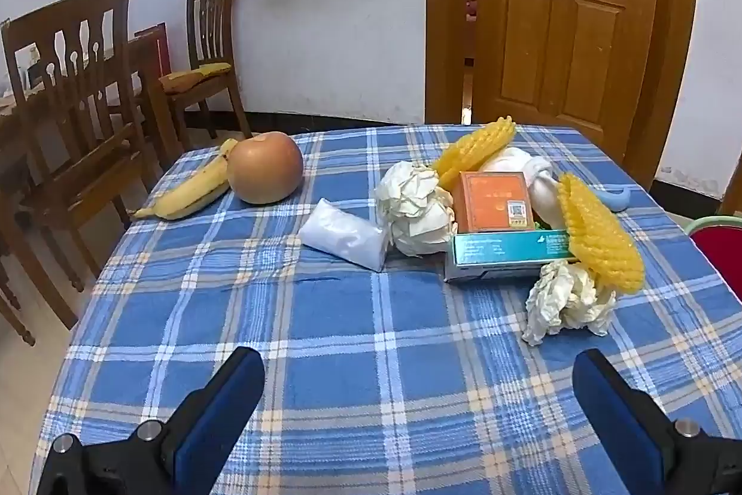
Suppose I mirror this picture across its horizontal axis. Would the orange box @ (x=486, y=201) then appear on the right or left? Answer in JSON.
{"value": "right"}
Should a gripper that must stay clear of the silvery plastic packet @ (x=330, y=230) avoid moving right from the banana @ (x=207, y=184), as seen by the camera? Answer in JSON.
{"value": "yes"}
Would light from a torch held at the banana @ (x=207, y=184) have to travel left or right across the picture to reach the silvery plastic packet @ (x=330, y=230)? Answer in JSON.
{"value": "right"}
